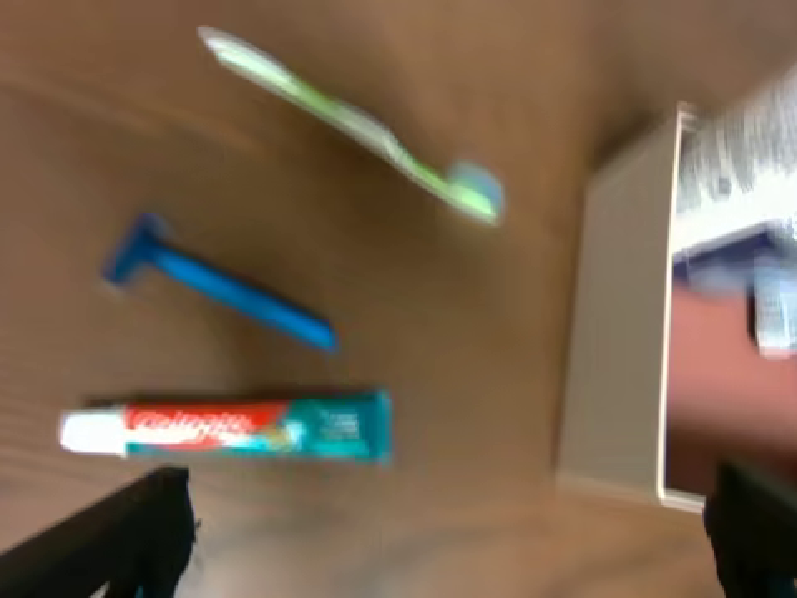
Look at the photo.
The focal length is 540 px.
Determine how far the end effector tips are from the green-and-white toothbrush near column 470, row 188. A rough figure will do. -> 24cm
Would the toothpaste tube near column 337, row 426 remain out ahead of the end effector after it moves 30cm forward? Return a boolean. -> false
Quick one: is the toothpaste tube leftward of the tool tip? Return a boolean. -> true
